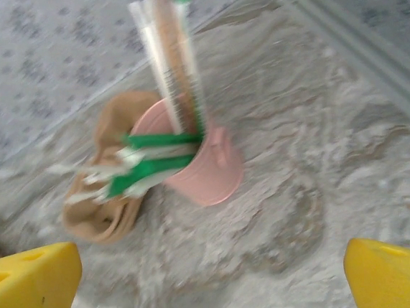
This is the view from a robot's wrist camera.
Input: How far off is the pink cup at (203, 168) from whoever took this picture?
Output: 11.0 inches
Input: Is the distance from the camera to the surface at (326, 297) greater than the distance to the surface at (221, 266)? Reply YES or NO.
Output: NO
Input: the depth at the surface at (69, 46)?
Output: 19.0 inches
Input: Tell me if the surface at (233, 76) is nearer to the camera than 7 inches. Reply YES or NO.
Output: NO
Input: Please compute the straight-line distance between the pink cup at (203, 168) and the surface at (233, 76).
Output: 8.3 inches
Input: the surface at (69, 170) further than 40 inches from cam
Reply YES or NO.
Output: NO
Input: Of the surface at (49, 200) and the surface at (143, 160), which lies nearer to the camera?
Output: the surface at (143, 160)
